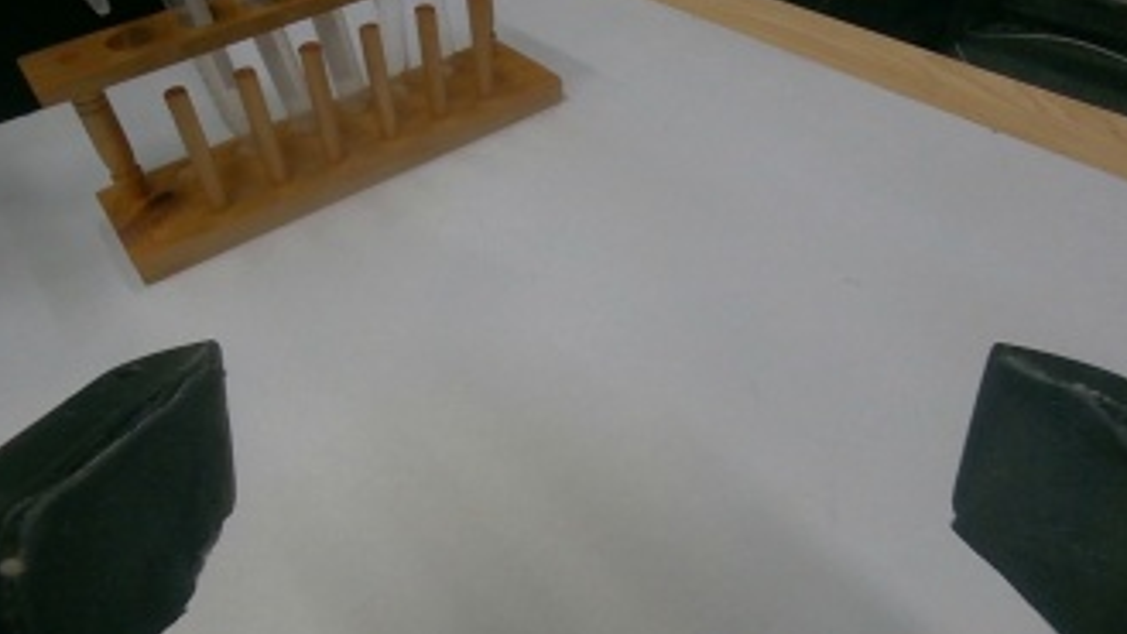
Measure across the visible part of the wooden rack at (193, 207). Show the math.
Physical size ≈ 20.1 cm
Opposite edges: (105, 163), (491, 34)
Size in pixels = √((491 − 105)² + (163 − 34)²) = 407 px
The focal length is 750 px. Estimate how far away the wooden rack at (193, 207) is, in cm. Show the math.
Depth = focal length × physical size ÷ size in pixels = 750 × 20.1 ÷ 407 = 37.0 cm
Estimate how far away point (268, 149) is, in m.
0.34
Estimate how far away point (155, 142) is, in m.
0.41
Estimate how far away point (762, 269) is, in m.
0.32
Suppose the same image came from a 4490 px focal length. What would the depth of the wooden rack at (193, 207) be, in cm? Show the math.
Depth = focal length × physical size ÷ size in pixels = 4490 × 20.1 ÷ 407 = 221.7 cm
